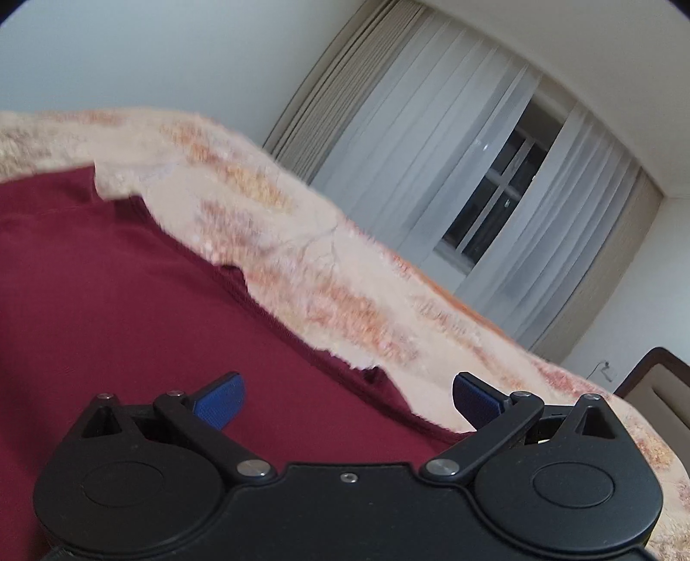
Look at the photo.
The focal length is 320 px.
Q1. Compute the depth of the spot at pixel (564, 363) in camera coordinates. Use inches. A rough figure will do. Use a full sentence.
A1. Measured from the camera, the spot at pixel (564, 363) is 92 in away.

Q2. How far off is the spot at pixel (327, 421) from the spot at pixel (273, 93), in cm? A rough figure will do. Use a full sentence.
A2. Going straight from the spot at pixel (273, 93) to the spot at pixel (327, 421) covers 250 cm.

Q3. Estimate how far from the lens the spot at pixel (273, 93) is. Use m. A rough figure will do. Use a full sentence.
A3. The depth of the spot at pixel (273, 93) is 2.02 m.

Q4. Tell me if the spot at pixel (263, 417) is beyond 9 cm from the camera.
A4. Yes.

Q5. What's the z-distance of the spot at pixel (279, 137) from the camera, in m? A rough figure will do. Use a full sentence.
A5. The spot at pixel (279, 137) lies at roughly 2.41 m from the camera.

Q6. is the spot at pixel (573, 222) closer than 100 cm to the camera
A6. No.

